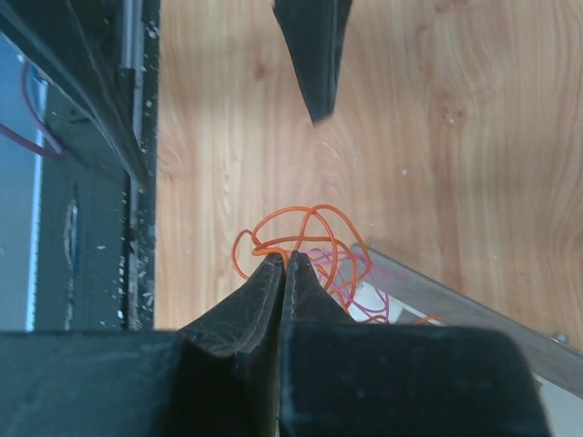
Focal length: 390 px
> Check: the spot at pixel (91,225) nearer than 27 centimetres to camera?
No.
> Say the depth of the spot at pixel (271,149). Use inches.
Depth: 13.5 inches.
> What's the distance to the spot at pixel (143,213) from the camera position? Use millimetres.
About 394 millimetres from the camera.
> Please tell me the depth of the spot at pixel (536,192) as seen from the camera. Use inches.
About 10.4 inches from the camera.
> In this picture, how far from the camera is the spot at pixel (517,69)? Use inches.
Around 10.9 inches.
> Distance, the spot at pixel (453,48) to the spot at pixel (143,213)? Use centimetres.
Somewhere around 31.5 centimetres.
